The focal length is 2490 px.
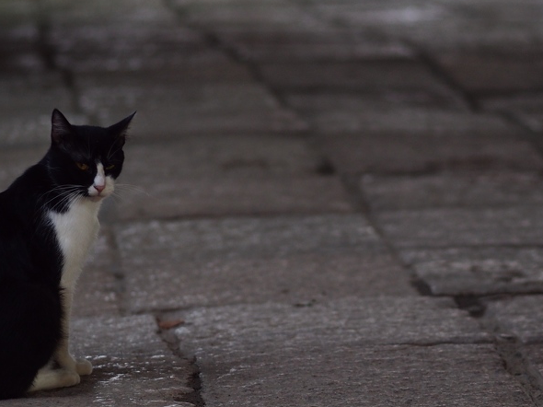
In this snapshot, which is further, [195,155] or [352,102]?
[352,102]

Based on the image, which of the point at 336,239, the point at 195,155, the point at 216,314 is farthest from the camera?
the point at 195,155

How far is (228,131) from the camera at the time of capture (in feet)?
34.6

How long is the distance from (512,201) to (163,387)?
11.7 ft

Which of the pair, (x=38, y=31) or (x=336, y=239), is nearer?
(x=336, y=239)

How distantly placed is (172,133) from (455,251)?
118 inches

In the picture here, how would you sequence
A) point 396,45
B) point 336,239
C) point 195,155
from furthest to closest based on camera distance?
point 396,45 → point 195,155 → point 336,239

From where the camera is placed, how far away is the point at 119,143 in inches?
215

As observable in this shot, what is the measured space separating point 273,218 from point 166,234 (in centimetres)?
49

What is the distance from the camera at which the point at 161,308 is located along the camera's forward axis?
21.8ft

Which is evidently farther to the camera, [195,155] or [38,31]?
[38,31]

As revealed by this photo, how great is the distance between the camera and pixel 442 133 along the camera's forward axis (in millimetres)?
10659

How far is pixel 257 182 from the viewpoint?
30.0ft

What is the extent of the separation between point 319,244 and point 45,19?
7.90 metres

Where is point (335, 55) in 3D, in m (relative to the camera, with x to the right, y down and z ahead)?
(0.35, -0.81, 13.67)

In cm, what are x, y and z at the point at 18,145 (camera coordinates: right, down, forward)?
(-102, -23, 1002)

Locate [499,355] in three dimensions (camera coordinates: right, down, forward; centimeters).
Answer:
(54, 36, 588)

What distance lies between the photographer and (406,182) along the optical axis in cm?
923

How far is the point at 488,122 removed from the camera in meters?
11.1

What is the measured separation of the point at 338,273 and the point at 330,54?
21.5 ft

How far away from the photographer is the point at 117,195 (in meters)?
8.51

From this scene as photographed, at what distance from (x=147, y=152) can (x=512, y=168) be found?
1455 millimetres

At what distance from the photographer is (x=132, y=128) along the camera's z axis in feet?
35.0
